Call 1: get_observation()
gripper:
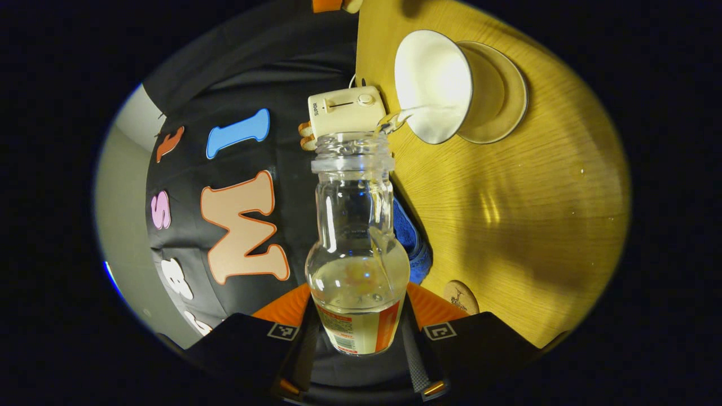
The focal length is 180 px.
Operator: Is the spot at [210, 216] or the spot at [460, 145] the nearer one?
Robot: the spot at [460, 145]
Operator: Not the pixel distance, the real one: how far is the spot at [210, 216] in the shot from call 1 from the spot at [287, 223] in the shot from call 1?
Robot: 28.3 cm
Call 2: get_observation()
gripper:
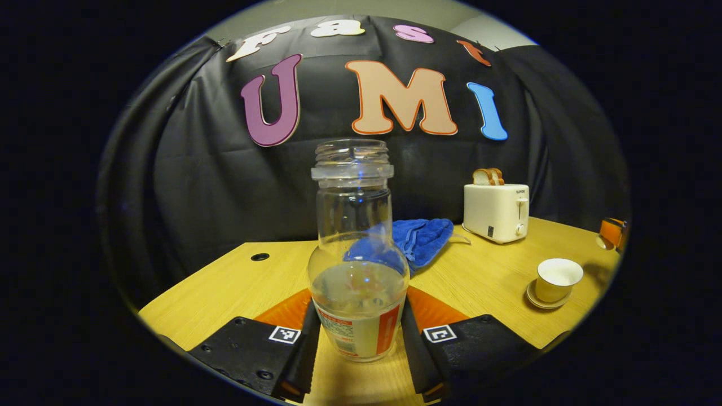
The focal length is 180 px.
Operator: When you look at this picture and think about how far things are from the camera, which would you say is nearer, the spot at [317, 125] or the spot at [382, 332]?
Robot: the spot at [382, 332]
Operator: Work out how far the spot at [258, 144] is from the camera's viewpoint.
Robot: 43.8 cm
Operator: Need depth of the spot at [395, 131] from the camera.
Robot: 45.8 cm
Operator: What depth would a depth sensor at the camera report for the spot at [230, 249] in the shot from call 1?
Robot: 42.7 cm
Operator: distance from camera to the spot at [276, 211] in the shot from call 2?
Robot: 49.1 cm
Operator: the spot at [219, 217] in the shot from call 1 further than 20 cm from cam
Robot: yep
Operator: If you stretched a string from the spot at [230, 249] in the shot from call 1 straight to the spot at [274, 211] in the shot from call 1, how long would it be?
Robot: 20.6 cm
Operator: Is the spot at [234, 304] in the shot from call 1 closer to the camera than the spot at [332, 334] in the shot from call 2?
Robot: nope
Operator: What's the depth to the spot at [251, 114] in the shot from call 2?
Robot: 41.3 cm
